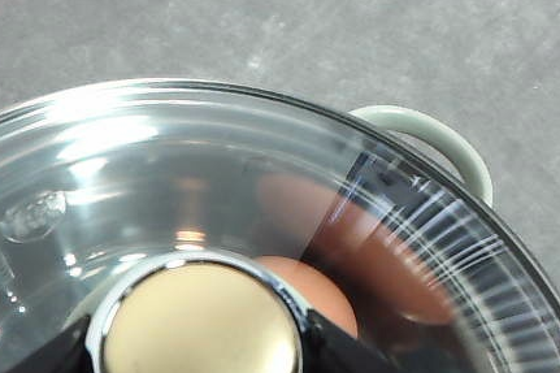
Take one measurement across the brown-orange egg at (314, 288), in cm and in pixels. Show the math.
Actual size ≈ 4.0 cm
Edges: (277, 256), (356, 323)
Size in the image = √((356 − 277)² + (323 − 256)²) = 104 px
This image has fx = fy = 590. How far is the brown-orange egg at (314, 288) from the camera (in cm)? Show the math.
Distance from the camera = focal length × actual size ÷ size in the image = 590 × 4.0 ÷ 104 = 22.7 cm
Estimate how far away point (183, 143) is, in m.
0.23
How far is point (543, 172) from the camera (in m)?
0.38
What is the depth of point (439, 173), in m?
0.20
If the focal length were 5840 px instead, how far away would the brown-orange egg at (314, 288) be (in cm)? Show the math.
Distance from the camera = focal length × actual size ÷ size in the image = 5840 × 4.0 ÷ 104 = 224.6 cm
